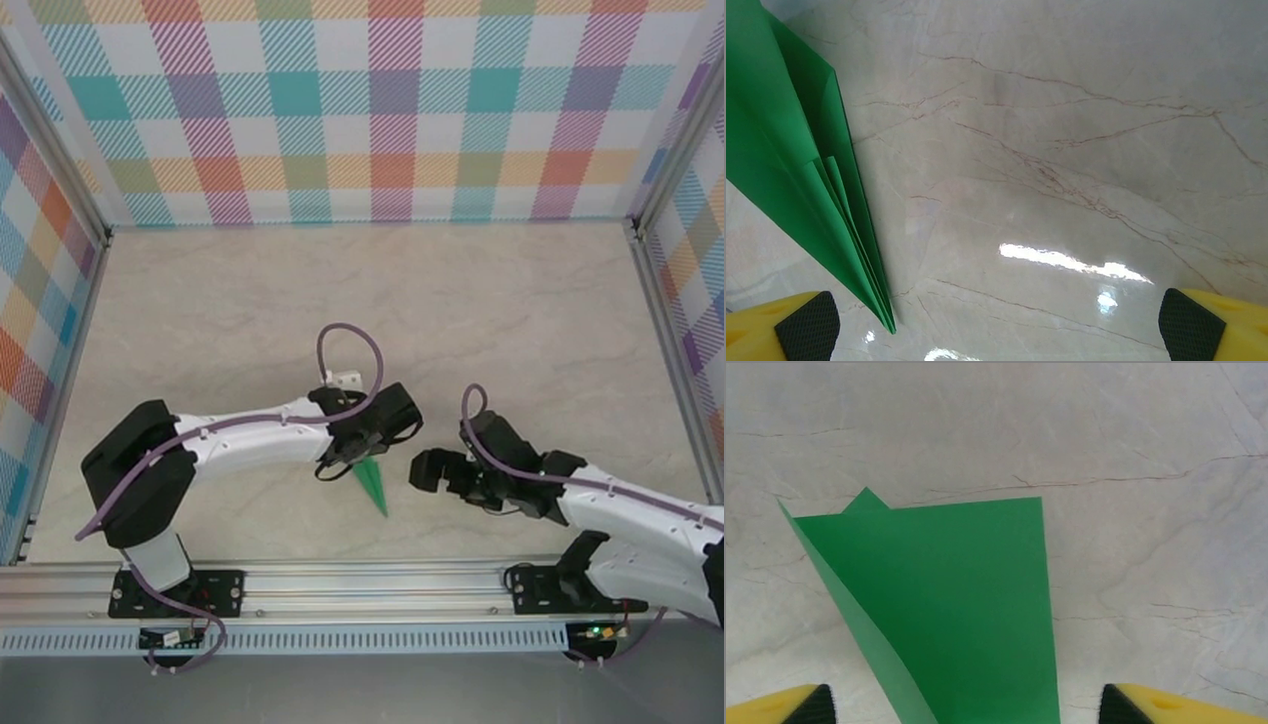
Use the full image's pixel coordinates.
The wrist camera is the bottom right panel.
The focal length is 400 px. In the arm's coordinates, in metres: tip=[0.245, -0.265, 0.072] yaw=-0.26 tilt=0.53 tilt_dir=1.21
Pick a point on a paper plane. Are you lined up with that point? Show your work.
Paper plane: pixel (968, 635)
Spot straight below the gripper: (957, 665)
Gap right in the picture ≈ 0.004 m
Gap up in the picture ≈ 0.010 m
Picture right, in the arm's axes = (cos(yaw), sin(yaw)) = (cos(-0.26), sin(-0.26)) = (0.966, -0.257)
Picture up, in the arm's axes = (-sin(yaw), cos(yaw)) = (0.257, 0.966)
Move = gap right × picture right + gap up × picture up = 0.004 × (0.966, -0.257) + 0.010 × (0.257, 0.966) = (0.006, 0.009) m
Target = tip + move = (0.245, -0.265) + (0.006, 0.009) = (0.251, -0.256) m
Distance to move = √(0.006² + 0.009²) = 0.011 m
Lined up (within 0.02 m)? 0.011 < 0.02, so yes
